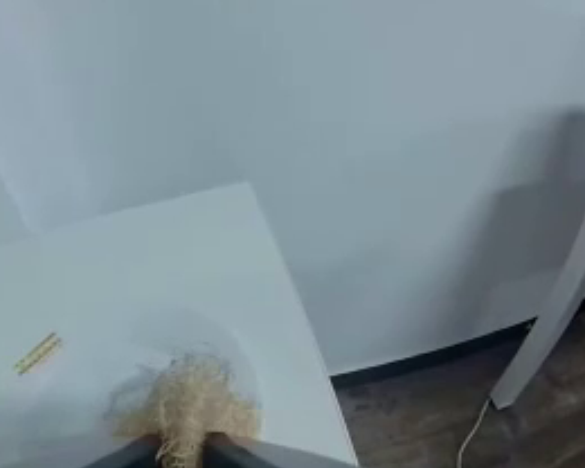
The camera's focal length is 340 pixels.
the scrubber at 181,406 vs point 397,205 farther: point 397,205
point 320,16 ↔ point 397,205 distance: 33.2 cm
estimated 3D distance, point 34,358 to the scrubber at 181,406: 14.0 cm
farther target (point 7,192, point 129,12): point 129,12
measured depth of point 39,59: 33.4 cm
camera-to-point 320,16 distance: 42.6 cm
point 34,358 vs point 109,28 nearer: point 34,358
